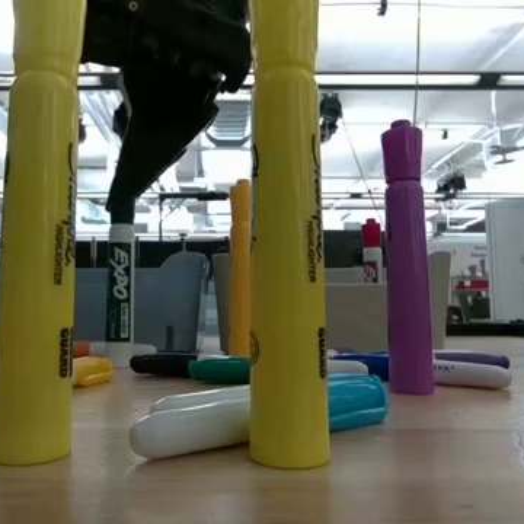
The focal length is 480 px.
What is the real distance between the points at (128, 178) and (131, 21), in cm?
10.0
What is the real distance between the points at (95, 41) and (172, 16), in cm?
10.1
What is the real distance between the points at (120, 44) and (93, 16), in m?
0.025
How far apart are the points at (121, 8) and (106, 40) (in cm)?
3.0
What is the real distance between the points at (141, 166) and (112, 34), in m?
0.089
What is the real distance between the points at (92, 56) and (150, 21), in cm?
11.5
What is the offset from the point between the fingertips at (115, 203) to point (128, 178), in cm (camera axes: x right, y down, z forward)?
1.2, -1.3, -2.0
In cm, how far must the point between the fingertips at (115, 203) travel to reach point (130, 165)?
3.3
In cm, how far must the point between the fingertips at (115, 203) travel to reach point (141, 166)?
3.5
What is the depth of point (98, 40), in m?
0.312
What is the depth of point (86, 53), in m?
0.331
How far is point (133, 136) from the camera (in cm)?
29.1
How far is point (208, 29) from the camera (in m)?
0.241
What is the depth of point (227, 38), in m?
0.244
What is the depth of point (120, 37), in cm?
30.7
